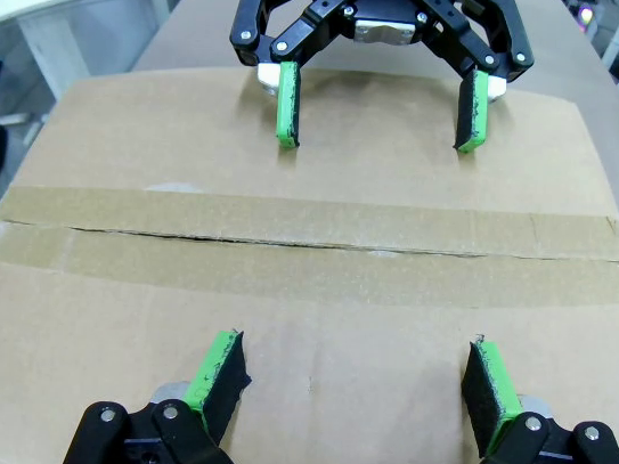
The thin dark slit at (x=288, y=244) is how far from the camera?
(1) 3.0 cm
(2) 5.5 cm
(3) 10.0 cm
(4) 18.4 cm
(4) 18.4 cm
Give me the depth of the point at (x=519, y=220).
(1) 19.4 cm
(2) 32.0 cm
(1) 19.4 cm
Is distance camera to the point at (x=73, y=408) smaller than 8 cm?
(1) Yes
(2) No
(2) No
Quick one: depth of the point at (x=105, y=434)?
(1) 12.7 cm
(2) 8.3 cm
(2) 8.3 cm
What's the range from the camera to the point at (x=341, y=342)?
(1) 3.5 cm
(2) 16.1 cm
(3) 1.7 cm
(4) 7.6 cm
(2) 16.1 cm
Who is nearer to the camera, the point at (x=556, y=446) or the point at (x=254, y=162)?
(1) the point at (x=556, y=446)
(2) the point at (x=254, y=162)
(1) the point at (x=556, y=446)
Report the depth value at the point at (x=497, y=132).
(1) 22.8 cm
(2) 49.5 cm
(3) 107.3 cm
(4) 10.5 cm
(1) 22.8 cm
